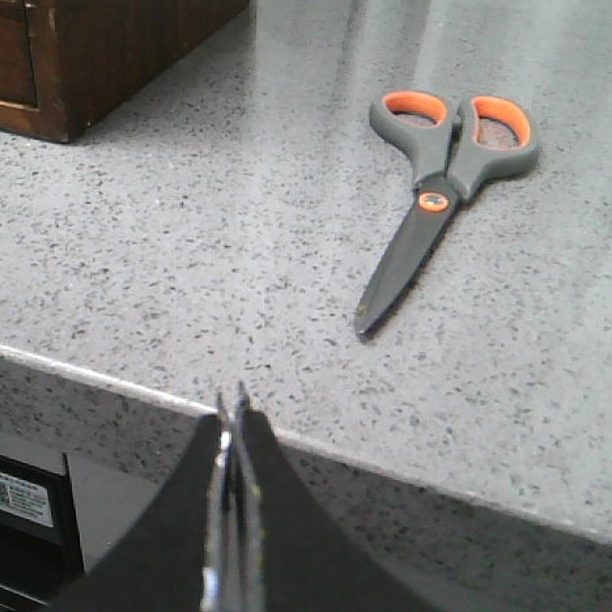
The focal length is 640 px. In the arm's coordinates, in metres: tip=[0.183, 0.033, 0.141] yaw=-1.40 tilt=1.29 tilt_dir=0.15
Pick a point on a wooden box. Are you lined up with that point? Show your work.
Wooden box: at (29, 59)
Going straight down, the gripper lands at: (229, 572)
Offset right in the image ≈ -0.083 m
Offset up in the image ≈ 0.198 m
Image right, in the arm's axes = (cos(yaw), sin(yaw)) = (cos(-1.40), sin(-1.40)) = (0.170, -0.985)
Image up, in the arm's axes = (-sin(yaw), cos(yaw)) = (0.985, 0.170)
Move = offset right · image right + offset up · image up = -0.083 · (0.170, -0.985) + 0.198 · (0.985, 0.170) = (0.181, 0.115) m
Goal = tip + move = (0.183, 0.033) + (0.181, 0.115) = (0.364, 0.148) m
Distance to move = √(0.181² + 0.115²) = 0.214 m
Lined up (within 0.02 m)? 0.214 ≥ 0.02, so no
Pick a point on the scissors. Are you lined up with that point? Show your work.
Scissors: at (451, 177)
Going straight down, the gripper lands at: (229, 572)
Offset right in the image ≈ 0.098 m
Offset up in the image ≈ 0.172 m
Image right, in the arm's axes = (cos(yaw), sin(yaw)) = (cos(-1.40), sin(-1.40)) = (0.170, -0.985)
Image up, in the arm's axes = (-sin(yaw), cos(yaw)) = (0.985, 0.170)
Move = offset right · image right + offset up · image up = 0.098 · (0.170, -0.985) + 0.172 · (0.985, 0.170) = (0.186, -0.067) m
Goal = tip + move = (0.183, 0.033) + (0.186, -0.067) = (0.369, -0.034) m
Distance to move = √(0.186² + (-0.067)²) = 0.198 m
Lined up (within 0.02 m)? 0.198 ≥ 0.02, so no
